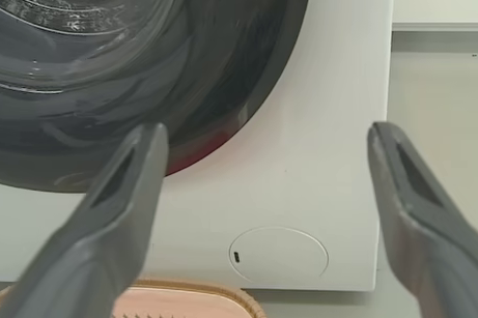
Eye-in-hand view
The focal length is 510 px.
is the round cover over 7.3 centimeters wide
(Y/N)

Y.

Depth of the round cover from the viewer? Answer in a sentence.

The camera is 55.7 centimeters from the round cover.

